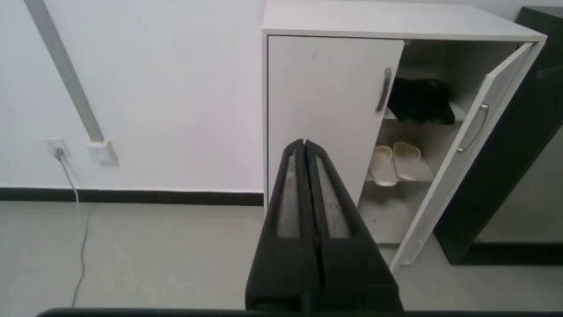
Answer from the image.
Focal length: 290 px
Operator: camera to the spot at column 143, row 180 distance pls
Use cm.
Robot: 106.1 centimeters
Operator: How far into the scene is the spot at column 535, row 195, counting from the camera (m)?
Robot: 0.755 meters
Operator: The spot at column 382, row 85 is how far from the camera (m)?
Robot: 0.534 meters
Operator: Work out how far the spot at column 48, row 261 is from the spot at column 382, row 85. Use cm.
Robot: 114.9 centimeters
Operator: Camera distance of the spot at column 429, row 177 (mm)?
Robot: 798 millimeters
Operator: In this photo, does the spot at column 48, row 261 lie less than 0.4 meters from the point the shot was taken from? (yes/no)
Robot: no
